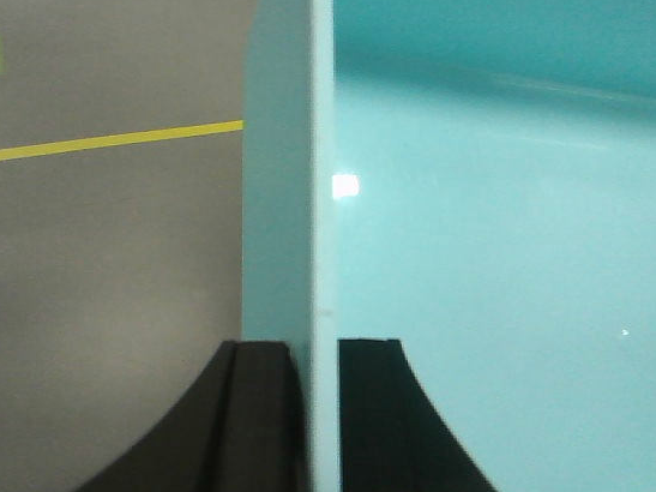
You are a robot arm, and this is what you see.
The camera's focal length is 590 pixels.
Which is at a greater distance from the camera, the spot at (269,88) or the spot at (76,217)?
the spot at (76,217)

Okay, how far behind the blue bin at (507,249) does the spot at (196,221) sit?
about 1.40 metres

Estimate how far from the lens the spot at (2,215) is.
about 1.49 metres

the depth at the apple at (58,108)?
I don't see the apple anywhere in the frame.

